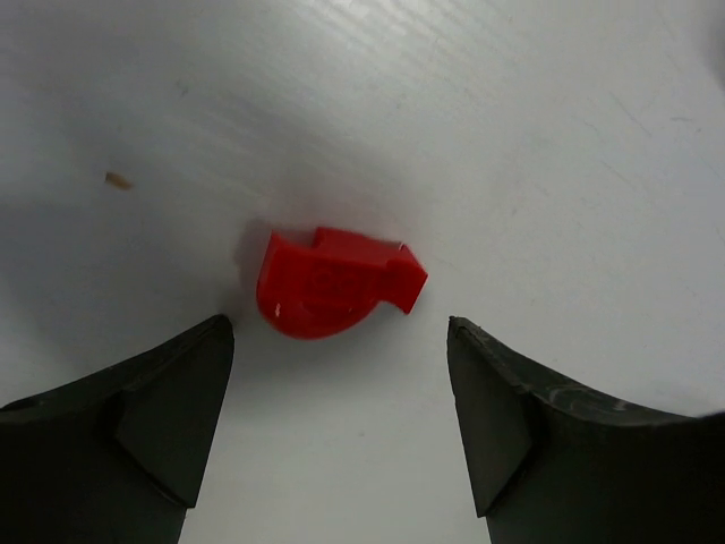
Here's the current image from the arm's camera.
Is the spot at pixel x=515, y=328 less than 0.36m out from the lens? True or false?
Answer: True.
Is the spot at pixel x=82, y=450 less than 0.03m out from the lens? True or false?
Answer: False.
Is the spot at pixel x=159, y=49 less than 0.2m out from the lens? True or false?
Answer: True.
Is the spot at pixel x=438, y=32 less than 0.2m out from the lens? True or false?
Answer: True.
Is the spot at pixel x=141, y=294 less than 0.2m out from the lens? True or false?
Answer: True.
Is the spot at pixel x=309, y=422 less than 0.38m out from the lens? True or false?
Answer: True.
